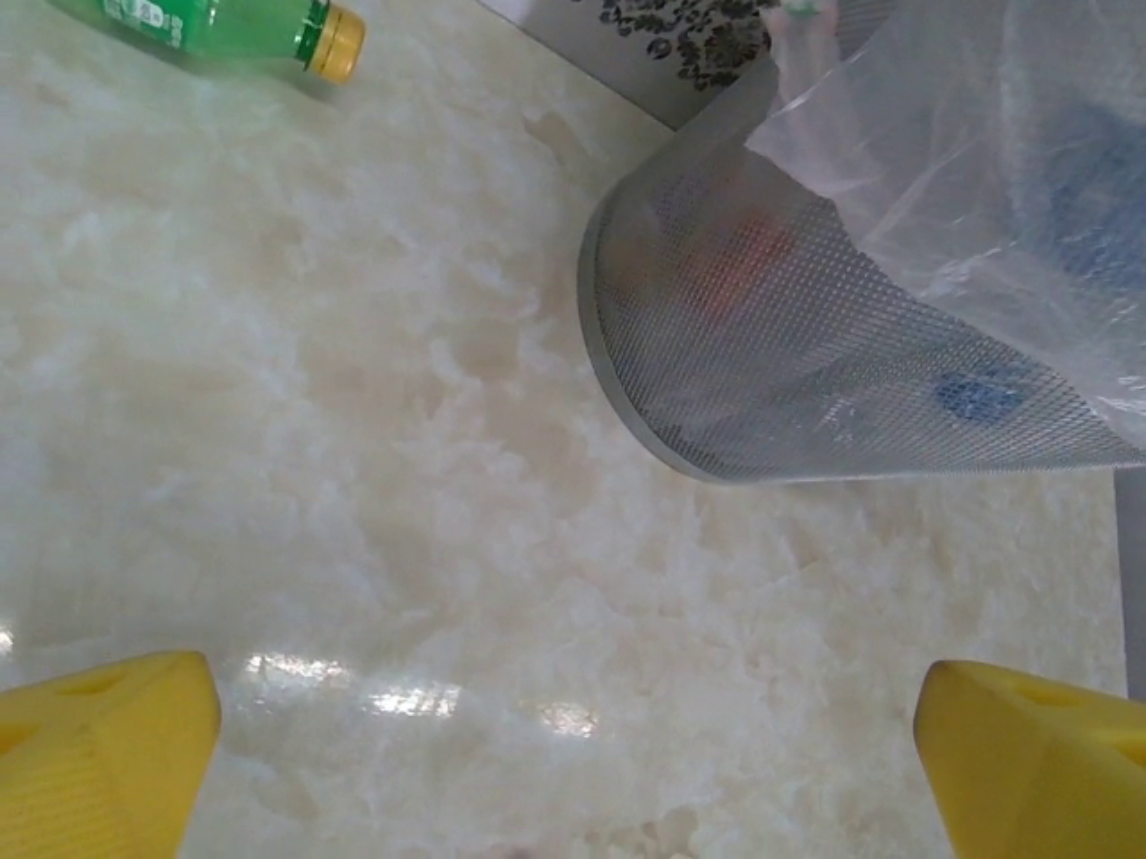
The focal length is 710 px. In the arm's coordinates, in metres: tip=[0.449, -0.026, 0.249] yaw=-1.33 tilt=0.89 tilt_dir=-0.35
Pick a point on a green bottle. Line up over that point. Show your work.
Green bottle: pixel (215, 29)
Spot straight below the gripper: (235, 634)
Offset right in the image ≈ -0.042 m
Offset up in the image ≈ 0.237 m
Image right, in the arm's axes = (cos(yaw), sin(yaw)) = (cos(-1.33), sin(-1.33)) = (0.238, -0.971)
Image up, in the arm's axes = (-sin(yaw), cos(yaw)) = (0.971, 0.238)
Move = offset right × image right + offset up × image up = -0.042 × (0.238, -0.971) + 0.237 × (0.971, 0.238) = (0.220, 0.097) m
Target = tip + move = (0.449, -0.026) + (0.220, 0.097) = (0.669, 0.071) m
Length of the move = √(0.220² + 0.097²) = 0.240 m
Lined up already (within 0.02 m)? 0.240 ≥ 0.02, so no
